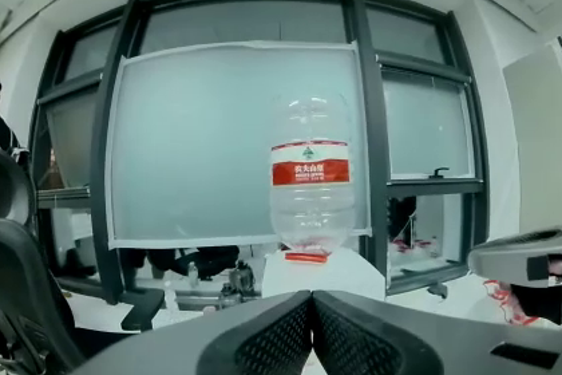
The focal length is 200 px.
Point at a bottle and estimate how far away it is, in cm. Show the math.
Location: (312, 194)
Opposite edges: (271, 181), (352, 176)
Size in pixels = √((352 - 271)² + (181 - 176)²) = 81 px
Physical size ≈ 20.0 cm
Depth = focal length · physical size / size in pixels = 200 · 20.0 / 81 = 49.4 cm
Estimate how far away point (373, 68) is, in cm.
106.7
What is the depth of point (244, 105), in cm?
104.8
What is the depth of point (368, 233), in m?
1.121
